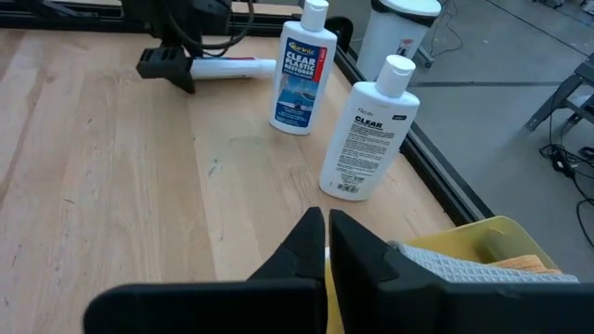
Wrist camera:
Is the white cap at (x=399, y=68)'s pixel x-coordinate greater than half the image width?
Yes

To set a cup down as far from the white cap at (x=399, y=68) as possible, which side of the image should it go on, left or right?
Left

